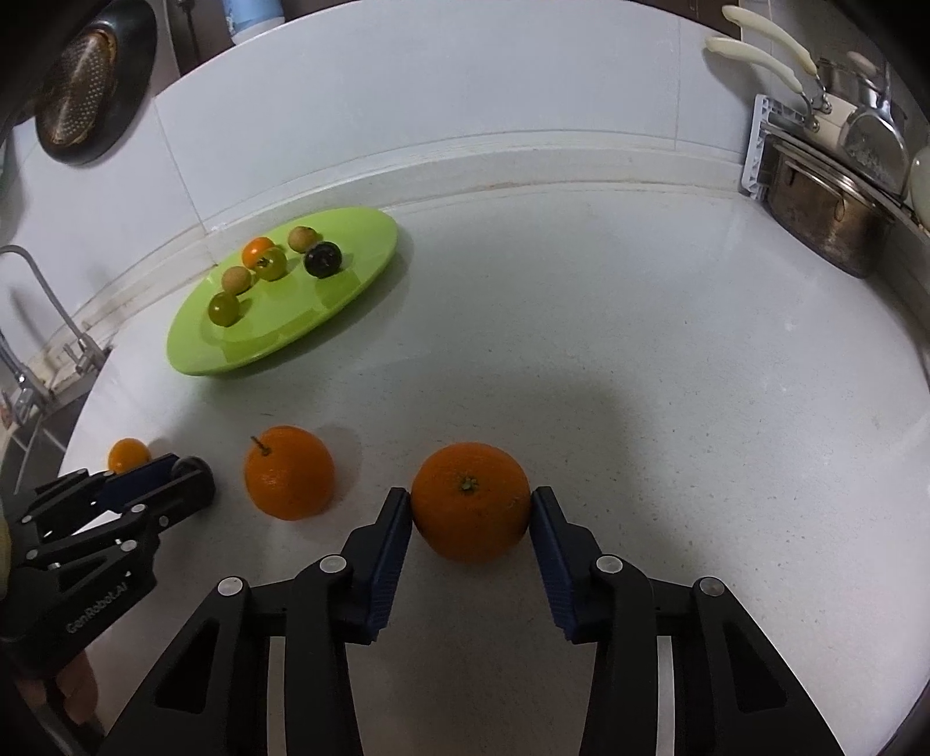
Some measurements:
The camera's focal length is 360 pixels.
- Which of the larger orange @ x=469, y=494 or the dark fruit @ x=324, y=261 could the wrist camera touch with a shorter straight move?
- The larger orange.
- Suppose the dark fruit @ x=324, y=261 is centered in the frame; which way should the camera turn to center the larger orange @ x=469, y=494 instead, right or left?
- Right.
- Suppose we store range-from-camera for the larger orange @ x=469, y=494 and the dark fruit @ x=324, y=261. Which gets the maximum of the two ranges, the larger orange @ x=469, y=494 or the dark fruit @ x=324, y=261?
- The dark fruit.
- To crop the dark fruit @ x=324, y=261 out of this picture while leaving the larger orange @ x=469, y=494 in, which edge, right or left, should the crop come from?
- Left.
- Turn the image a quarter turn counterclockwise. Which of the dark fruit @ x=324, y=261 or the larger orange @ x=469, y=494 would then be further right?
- The larger orange.
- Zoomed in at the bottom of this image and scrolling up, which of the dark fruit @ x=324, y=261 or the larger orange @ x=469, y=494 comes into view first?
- The larger orange.
